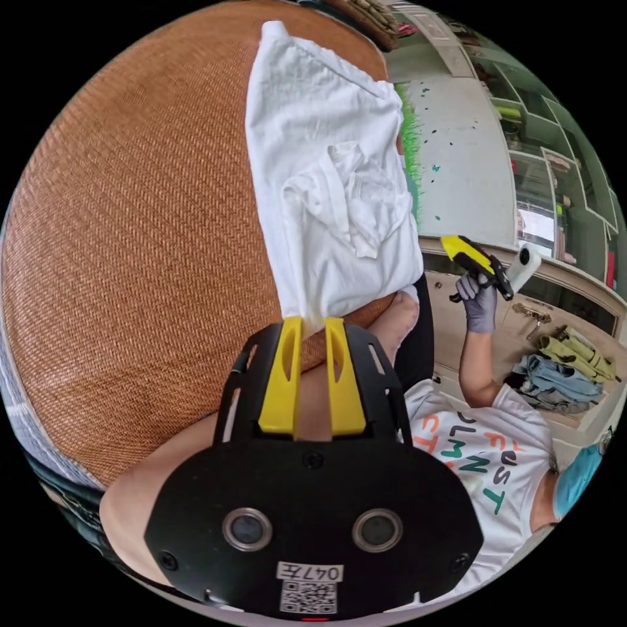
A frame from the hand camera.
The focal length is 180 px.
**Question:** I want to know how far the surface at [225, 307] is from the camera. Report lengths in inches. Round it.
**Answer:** about 9 in

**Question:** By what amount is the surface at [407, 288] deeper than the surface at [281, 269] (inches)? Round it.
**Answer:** about 10 in

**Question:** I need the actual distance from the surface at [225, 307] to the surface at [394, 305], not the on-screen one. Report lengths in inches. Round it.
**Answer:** about 18 in

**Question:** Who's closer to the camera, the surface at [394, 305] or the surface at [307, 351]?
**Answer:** the surface at [307, 351]

